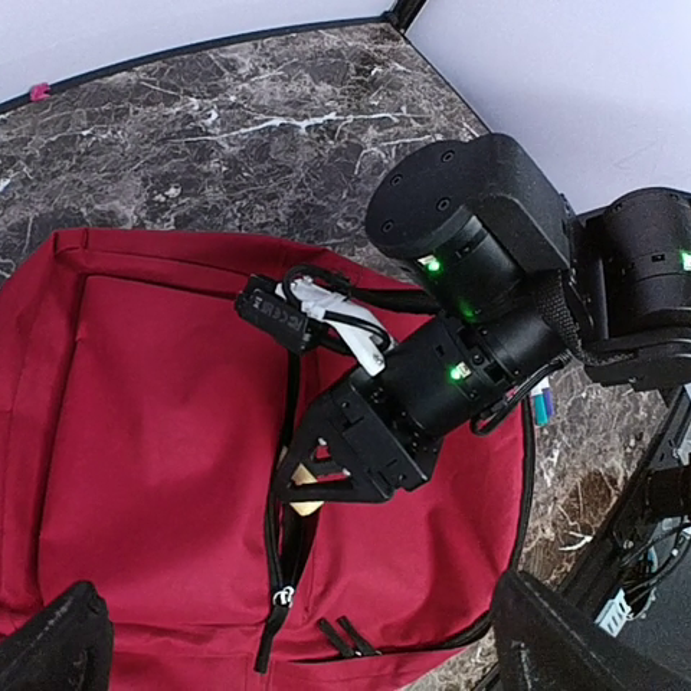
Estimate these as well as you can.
Measure the sideways offset of the bag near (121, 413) from the jaws.
[A] 11 cm left
[B] 11 cm right
[A]
In gripper-forward terms, how far away is the bag from the tips?
[A] 6 cm
[B] 19 cm
[C] 11 cm
[B]
